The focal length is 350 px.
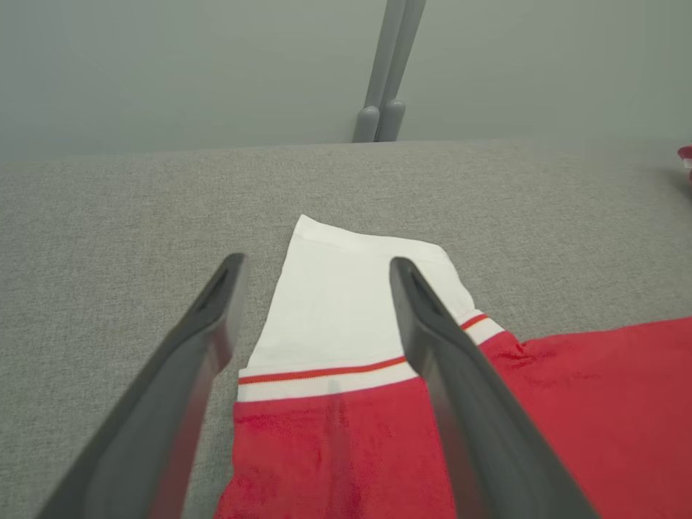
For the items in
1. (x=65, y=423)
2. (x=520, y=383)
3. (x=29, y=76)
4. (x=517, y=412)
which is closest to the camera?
(x=517, y=412)

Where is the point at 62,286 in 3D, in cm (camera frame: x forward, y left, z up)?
(19.2, 17.0, -1.7)

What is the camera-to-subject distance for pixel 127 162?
0.900 ft

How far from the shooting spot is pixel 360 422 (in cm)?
17.6

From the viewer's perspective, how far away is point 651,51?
0.72 metres

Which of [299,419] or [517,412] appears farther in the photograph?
[299,419]

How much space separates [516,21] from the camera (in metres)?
0.59

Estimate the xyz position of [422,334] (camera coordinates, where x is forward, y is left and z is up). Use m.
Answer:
(0.083, -0.017, -0.017)

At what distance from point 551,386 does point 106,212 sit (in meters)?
0.30

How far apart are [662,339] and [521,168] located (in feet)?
0.61

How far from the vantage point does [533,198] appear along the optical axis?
1.067 ft

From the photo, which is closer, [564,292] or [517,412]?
[517,412]

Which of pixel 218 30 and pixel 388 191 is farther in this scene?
pixel 218 30

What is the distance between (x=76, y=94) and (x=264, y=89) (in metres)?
0.27

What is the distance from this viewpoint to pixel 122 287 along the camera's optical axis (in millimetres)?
199

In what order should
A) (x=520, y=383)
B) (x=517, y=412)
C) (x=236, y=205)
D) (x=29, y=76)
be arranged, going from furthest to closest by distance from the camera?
(x=29, y=76) → (x=236, y=205) → (x=520, y=383) → (x=517, y=412)

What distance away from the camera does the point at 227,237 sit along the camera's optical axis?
23.5cm

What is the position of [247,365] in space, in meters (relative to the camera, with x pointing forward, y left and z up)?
(0.187, 0.053, -0.057)

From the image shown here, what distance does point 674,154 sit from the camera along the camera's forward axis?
0.43 metres

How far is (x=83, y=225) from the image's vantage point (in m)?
0.22

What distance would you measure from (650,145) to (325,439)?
50.8 cm

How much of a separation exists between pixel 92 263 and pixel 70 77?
1.327 feet

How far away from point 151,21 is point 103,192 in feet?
1.04
